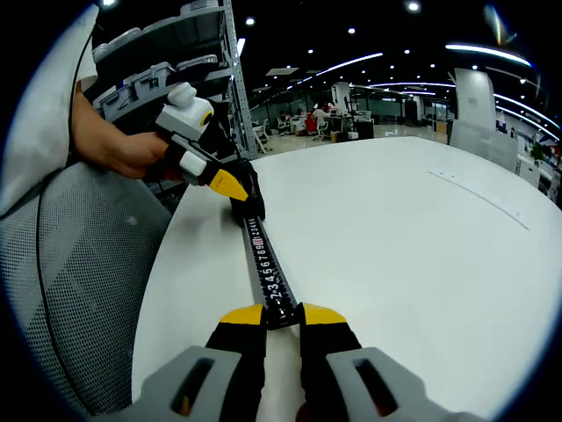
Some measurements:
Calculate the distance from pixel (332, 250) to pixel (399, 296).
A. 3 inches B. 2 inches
A.
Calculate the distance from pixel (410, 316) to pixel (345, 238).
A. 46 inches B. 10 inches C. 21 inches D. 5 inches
D.
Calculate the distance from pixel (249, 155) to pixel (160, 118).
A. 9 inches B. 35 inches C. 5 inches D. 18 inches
B.
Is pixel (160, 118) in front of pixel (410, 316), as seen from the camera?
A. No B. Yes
A.
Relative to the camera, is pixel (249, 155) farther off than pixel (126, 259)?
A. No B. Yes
B.
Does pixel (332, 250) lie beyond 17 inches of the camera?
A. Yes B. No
B.
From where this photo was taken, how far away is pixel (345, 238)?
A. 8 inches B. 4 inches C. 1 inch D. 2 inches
A.
